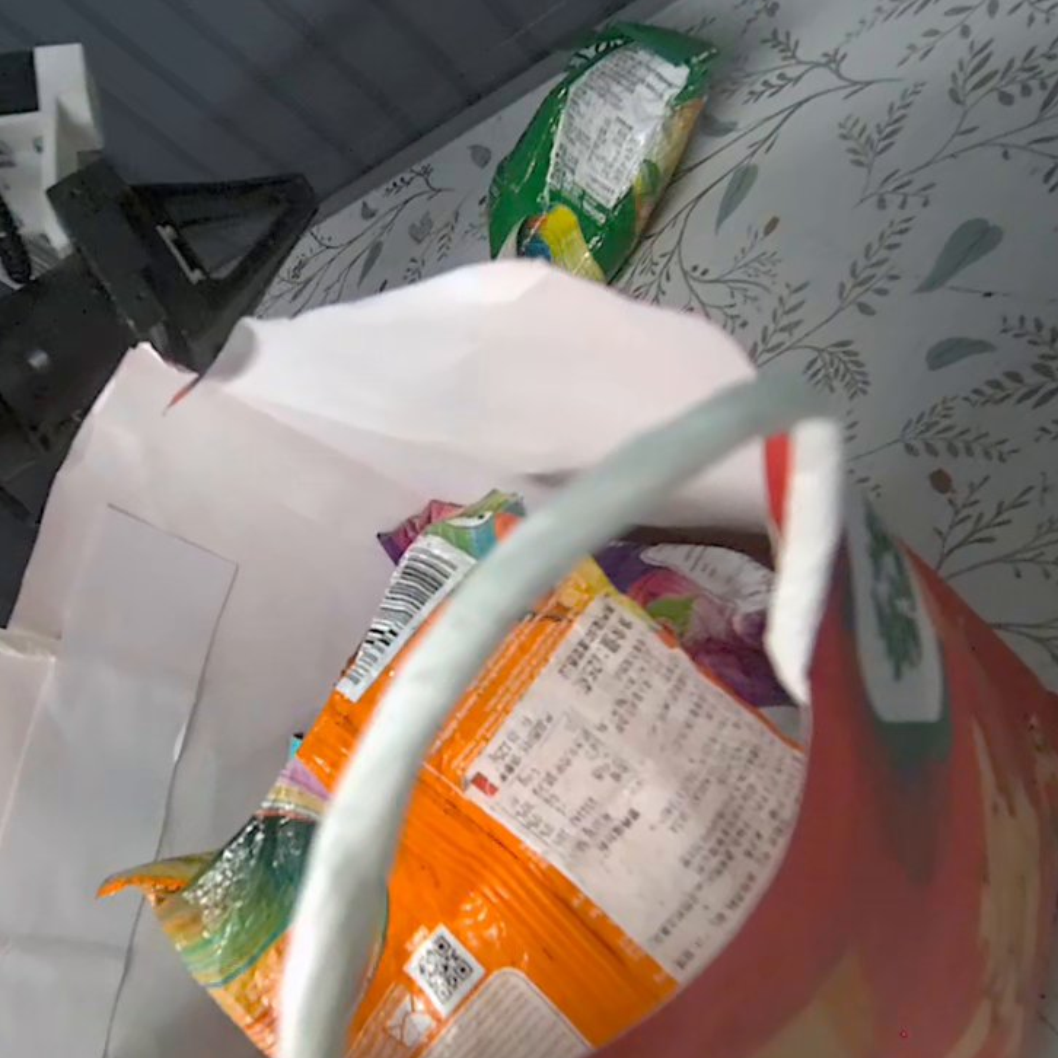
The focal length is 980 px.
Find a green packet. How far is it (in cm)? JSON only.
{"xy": [592, 163], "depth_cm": 47.9}
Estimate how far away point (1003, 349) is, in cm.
35.1
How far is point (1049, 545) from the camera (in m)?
0.322
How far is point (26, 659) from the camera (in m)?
0.242
